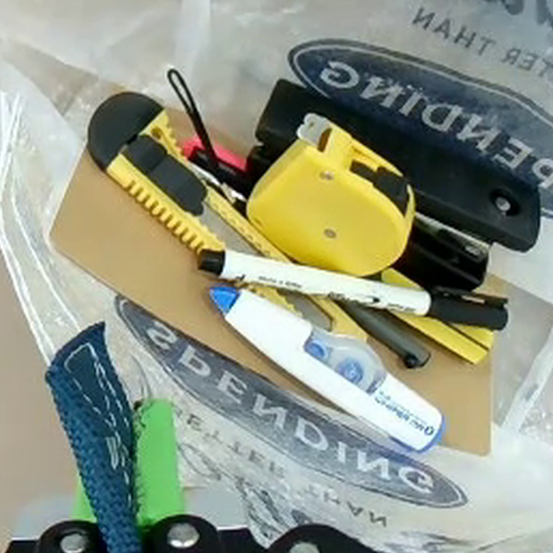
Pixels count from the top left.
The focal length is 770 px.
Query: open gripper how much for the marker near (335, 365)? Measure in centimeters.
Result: 1.7 centimeters
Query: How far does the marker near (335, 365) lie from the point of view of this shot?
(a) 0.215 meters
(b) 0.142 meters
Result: (a) 0.215 meters
